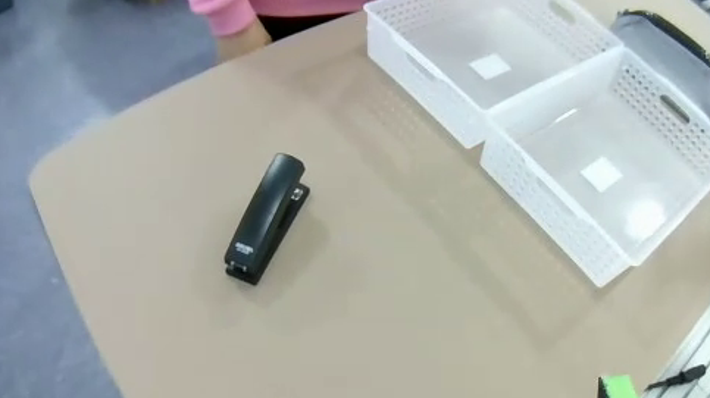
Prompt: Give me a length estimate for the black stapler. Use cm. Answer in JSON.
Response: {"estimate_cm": 12.1}

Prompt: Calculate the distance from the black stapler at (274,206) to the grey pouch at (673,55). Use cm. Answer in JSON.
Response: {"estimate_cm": 61.2}

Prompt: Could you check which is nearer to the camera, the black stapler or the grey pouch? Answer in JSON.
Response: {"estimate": "black stapler"}

